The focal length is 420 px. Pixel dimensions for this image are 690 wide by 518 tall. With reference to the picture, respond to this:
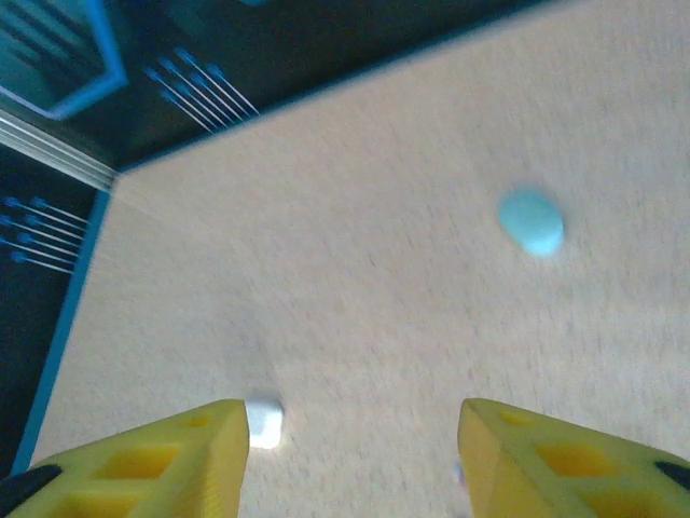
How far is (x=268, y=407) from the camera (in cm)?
44.3

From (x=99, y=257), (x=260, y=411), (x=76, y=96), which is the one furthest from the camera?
(x=99, y=257)

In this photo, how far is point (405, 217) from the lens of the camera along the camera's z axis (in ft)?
1.475

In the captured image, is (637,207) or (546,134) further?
(546,134)

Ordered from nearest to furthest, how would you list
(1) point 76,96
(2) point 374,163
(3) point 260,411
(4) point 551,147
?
(4) point 551,147
(3) point 260,411
(2) point 374,163
(1) point 76,96

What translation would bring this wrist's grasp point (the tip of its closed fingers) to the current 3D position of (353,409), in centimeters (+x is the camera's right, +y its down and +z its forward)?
(0.5, 10.6, 31.3)

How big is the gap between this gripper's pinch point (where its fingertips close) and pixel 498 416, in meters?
0.031

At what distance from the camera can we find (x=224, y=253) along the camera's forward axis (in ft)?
1.936

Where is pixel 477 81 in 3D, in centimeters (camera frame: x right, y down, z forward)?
(14.3, -19.9, 46.0)

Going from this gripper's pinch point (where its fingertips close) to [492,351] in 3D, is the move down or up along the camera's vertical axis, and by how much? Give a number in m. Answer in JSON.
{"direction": "down", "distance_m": 0.040}

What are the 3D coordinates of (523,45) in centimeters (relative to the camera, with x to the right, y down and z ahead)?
(18.8, -23.1, 44.5)

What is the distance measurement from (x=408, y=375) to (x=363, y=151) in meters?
0.273

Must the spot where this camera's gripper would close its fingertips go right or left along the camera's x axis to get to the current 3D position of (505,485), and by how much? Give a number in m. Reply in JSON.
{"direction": "right", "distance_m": 0.024}

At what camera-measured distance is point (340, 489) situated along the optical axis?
38.7cm

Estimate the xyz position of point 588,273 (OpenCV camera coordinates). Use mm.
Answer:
(195, 8, 338)

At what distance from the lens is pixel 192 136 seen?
762 mm

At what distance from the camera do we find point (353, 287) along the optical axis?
1.492ft

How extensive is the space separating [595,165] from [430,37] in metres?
0.279

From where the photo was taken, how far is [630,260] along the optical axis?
12.80 inches

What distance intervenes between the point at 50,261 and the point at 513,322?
0.840m

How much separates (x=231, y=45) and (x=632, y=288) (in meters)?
0.544

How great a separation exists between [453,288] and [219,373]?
304mm

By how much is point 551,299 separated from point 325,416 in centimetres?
23.8

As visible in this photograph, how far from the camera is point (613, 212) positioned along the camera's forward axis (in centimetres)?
34.3

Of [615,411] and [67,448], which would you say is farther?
[67,448]

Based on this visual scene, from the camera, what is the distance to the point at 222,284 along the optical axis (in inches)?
22.45

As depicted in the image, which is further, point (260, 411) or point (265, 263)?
point (265, 263)
